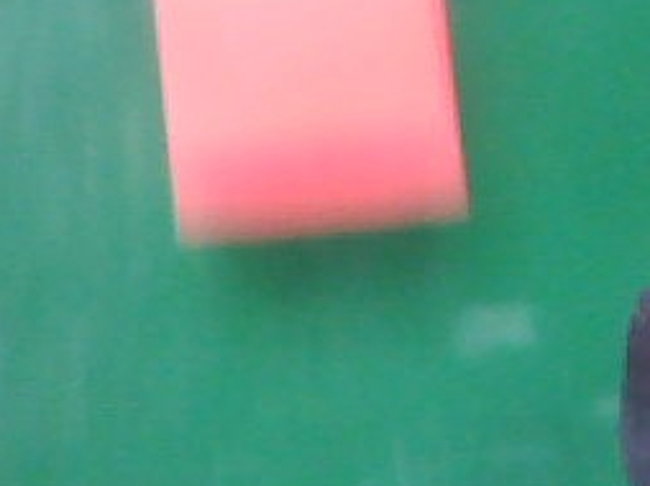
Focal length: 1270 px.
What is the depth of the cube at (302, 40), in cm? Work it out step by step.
Physical size ≈ 3.5 cm
Edge pixels: (159, 57), (449, 24)
Size in the image = √((449 − 159)² + (57 − 24)²) = 292 px
Depth = focal length × physical size / size in the image = 1270 × 3.5 / 292 = 15.2 cm
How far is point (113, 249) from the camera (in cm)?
18.0
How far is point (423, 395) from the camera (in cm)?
17.8
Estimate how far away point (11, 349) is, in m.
0.18
